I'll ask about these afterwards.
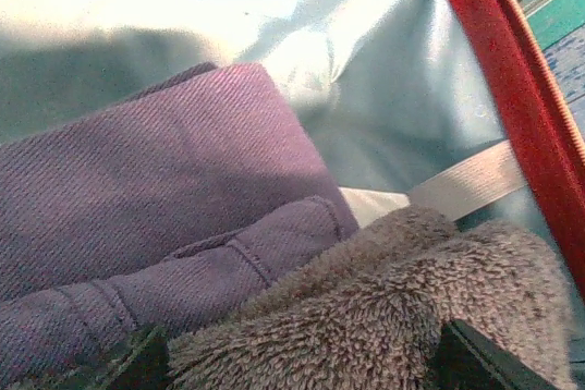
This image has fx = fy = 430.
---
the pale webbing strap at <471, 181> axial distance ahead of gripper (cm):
11
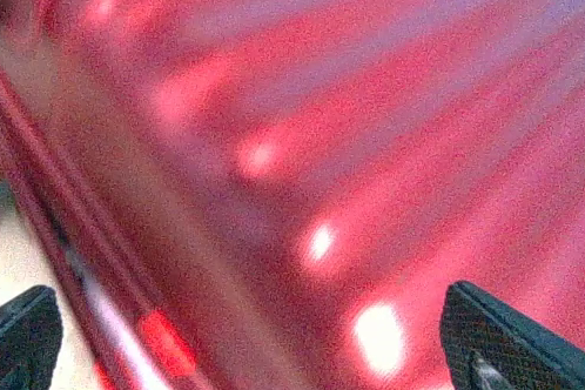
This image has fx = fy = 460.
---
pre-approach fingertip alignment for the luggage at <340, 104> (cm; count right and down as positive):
[4, 0]
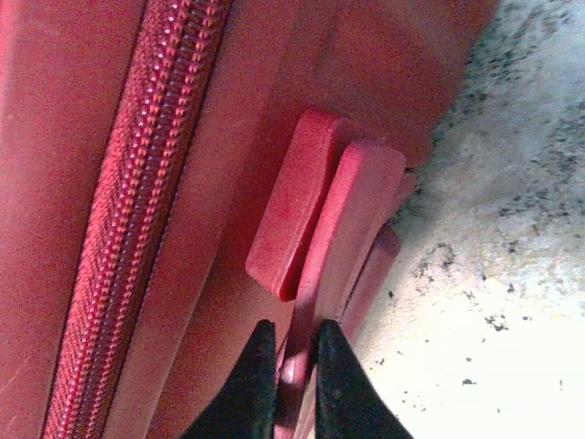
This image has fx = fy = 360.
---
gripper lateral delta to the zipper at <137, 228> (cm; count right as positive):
-3
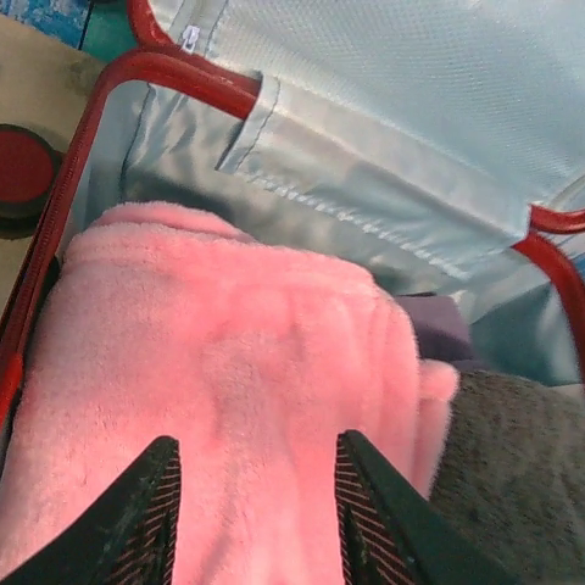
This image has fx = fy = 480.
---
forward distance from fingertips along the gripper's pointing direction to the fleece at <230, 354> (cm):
10
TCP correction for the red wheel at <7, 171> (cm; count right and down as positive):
[-14, -1]
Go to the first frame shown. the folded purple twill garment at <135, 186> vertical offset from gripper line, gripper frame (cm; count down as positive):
-2
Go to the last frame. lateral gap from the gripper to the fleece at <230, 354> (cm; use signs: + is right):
-1
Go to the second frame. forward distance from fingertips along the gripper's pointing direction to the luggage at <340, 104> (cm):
11
